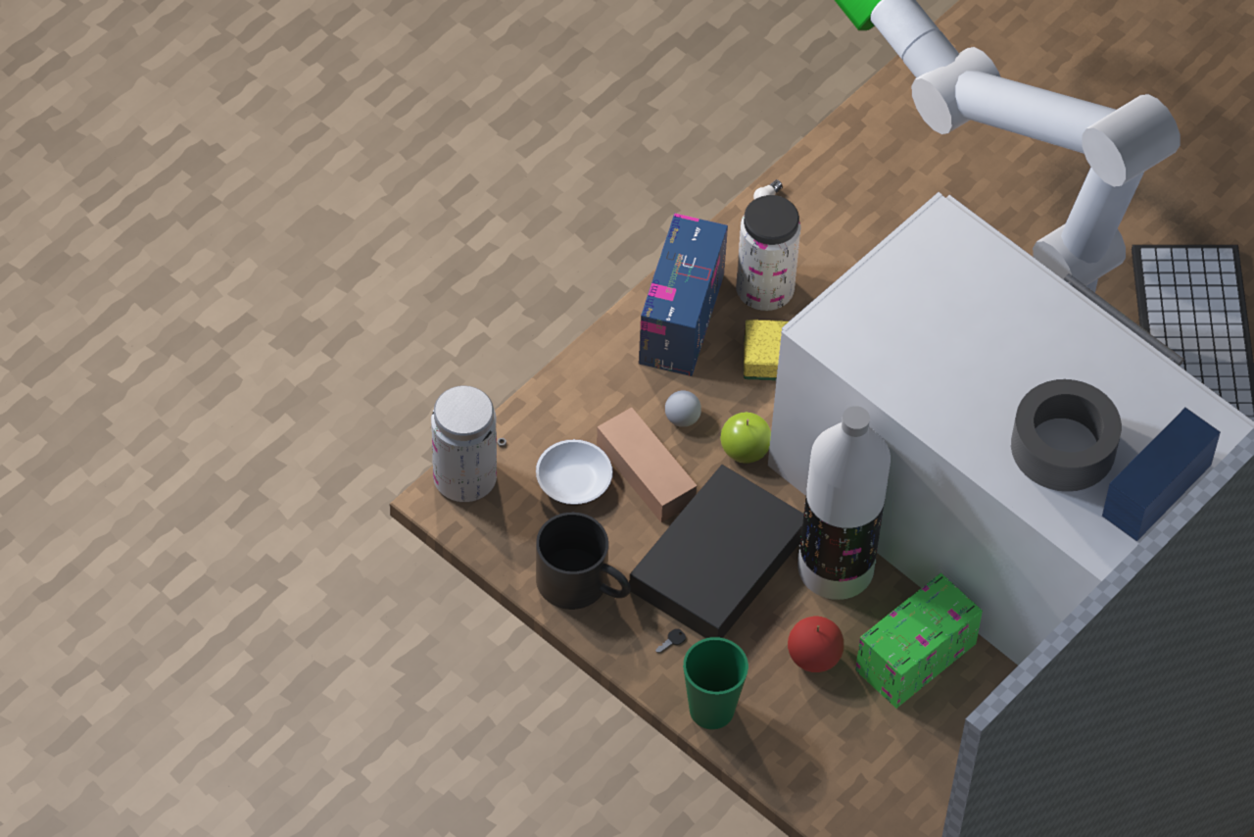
Ranking the box seen at 718,554 and the surface at 529,635 by depth, the farther comes out as the surface at 529,635.
From where the picture was taken, the surface at 700,212 is about 573 cm away.
The jar seen at 768,253 and the box seen at 718,554 are 38 cm apart.
